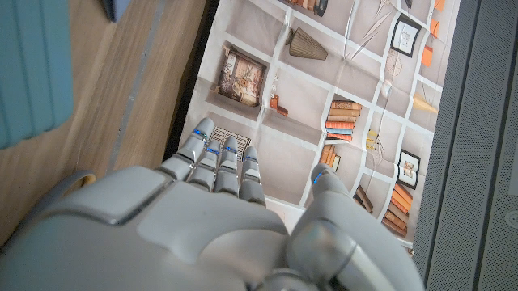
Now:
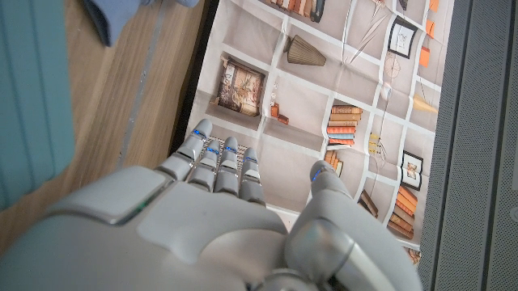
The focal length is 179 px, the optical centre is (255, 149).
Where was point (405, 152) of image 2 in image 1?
[402, 150]
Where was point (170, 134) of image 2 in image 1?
[170, 119]
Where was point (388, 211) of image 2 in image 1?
[382, 208]
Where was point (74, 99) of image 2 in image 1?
[75, 66]
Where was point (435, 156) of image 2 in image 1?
[434, 156]
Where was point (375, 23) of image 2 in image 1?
[379, 20]
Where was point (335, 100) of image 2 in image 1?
[335, 95]
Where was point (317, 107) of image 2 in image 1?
[317, 101]
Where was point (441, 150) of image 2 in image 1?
[441, 150]
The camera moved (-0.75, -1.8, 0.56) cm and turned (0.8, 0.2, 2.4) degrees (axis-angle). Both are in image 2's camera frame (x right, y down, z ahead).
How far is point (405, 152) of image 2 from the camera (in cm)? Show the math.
Match in image 1: (402, 150)
Lens distortion: small
Corrected for the turn = (402, 150) rotated by (-0.8, -0.2, -2.4) degrees = (401, 146)
Shift in y = 146 - 152 = -6 px, too small to triangulate
Depth by eye ≈ 62.0 cm
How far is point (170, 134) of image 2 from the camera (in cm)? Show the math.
Match in image 1: (170, 119)
Lens distortion: small
Corrected for the turn = (170, 119) rotated by (-0.8, -0.2, -2.4) degrees = (168, 125)
Shift in y = 125 - 134 = -9 px, too small to triangulate
Depth by eye ≈ 45.5 cm
